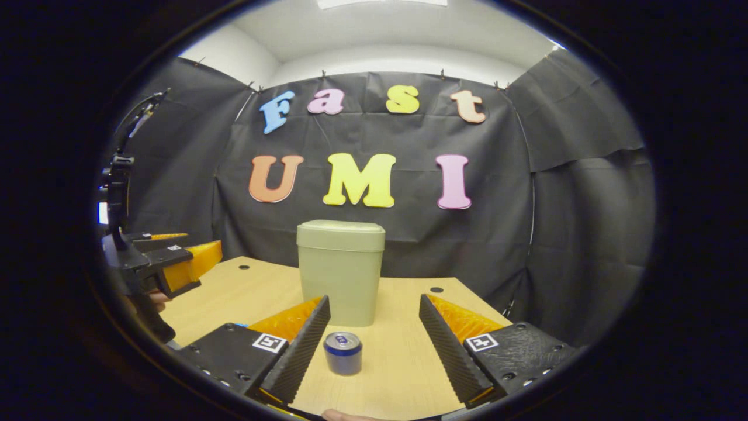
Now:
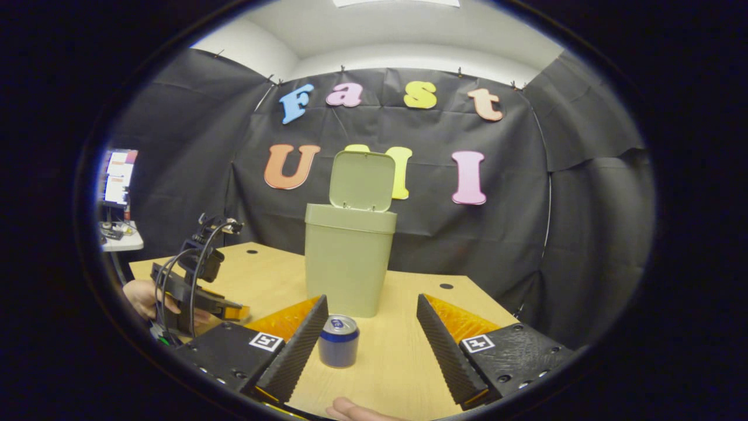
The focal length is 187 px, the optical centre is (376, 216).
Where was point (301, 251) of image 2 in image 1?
[292, 263]
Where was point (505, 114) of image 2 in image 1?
[488, 116]
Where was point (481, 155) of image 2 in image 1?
[465, 159]
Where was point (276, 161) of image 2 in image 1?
[260, 173]
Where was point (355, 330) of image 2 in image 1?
[358, 344]
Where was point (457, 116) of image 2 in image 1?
[440, 120]
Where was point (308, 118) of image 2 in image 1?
[290, 127]
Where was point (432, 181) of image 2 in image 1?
[417, 187]
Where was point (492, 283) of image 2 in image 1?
[480, 284]
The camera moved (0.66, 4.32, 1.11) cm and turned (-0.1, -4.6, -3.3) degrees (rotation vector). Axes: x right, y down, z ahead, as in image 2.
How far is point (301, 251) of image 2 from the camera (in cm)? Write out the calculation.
Same point in image 1: (292, 263)
Lens distortion: too large to triangulate
Depth ≈ 88.8 cm
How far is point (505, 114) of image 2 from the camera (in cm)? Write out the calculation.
Same point in image 1: (488, 116)
Lens distortion: too large to triangulate
Depth ≈ 71.4 cm
